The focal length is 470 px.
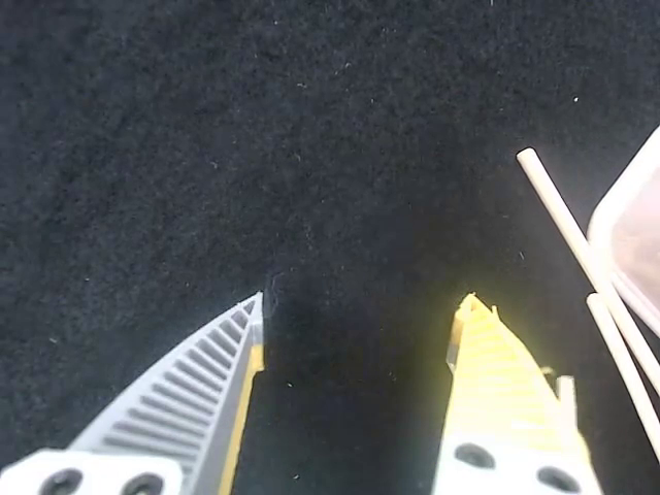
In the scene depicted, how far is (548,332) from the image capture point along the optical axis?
6.77 inches

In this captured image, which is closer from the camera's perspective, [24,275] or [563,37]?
[24,275]

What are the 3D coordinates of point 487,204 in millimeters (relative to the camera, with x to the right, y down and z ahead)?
(60, -13, 166)

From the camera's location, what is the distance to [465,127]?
16.4cm

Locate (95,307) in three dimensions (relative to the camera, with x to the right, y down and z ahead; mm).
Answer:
(-66, 19, 138)

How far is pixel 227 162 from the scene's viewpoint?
146mm

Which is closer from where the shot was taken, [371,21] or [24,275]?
[24,275]

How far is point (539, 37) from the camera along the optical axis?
0.556 feet

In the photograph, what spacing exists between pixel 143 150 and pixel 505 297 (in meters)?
0.131

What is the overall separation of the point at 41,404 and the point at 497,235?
155mm

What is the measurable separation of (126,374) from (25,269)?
0.042 meters

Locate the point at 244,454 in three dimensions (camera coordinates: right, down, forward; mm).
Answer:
(-23, 67, 149)

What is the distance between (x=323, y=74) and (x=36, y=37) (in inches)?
3.32

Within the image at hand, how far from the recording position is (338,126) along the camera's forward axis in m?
0.154

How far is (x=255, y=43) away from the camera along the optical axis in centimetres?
14.8

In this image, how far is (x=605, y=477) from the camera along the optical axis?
0.586ft

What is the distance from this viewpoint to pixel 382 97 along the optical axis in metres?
0.157

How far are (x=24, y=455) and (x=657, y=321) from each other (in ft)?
0.707

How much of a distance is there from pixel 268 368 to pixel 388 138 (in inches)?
3.36

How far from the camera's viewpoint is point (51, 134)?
0.135m

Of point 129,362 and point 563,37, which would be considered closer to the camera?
point 129,362
